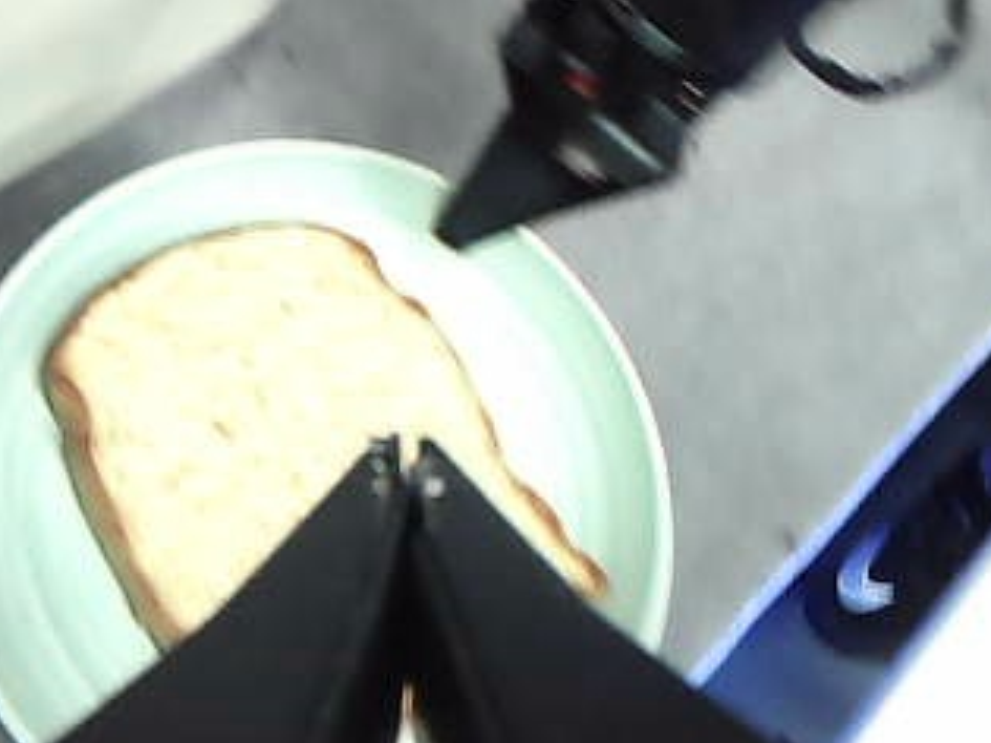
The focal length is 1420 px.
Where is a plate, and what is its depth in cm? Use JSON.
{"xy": [42, 618], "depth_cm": 38.8}
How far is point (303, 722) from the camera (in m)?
0.083
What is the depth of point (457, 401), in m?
0.429
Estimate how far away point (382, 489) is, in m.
0.118
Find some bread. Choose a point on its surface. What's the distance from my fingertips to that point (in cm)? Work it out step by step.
Where the fingertips would meet: pixel (402, 486), depth: about 13.3 cm
Bread: pixel (224, 382), depth: about 40.3 cm
Forward = object depth - fingertip depth = 40.3 - 13.3 = 27.0 cm
Right of the fingertips: about -5.0 cm
Down from the fingertips: about 2.5 cm
Total distance = sqrt(forward^2 + right^2 + down^2) = sqrt(27.0^2 + (-5.0)^2 + 2.5^2) = 27.6 cm
